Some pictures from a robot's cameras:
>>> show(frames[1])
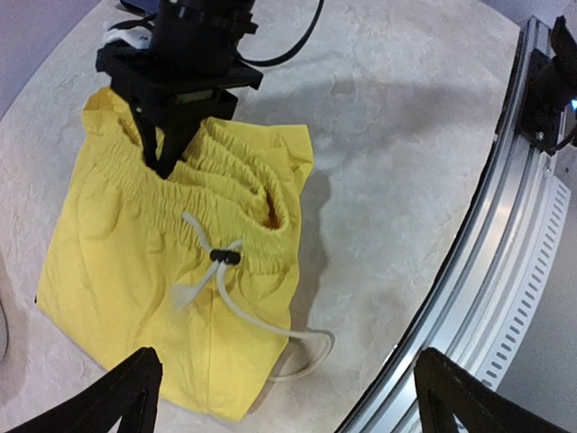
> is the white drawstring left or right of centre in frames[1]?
left
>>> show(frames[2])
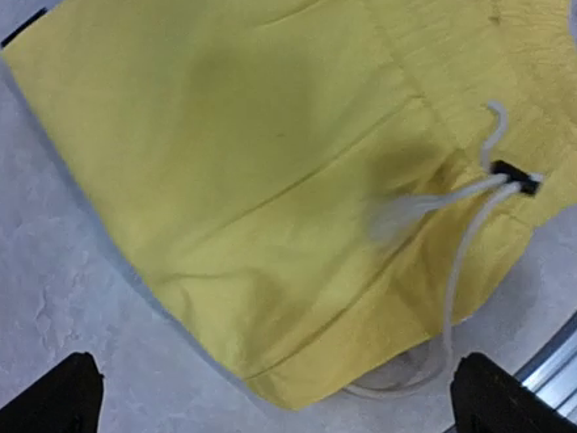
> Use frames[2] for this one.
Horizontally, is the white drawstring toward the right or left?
right
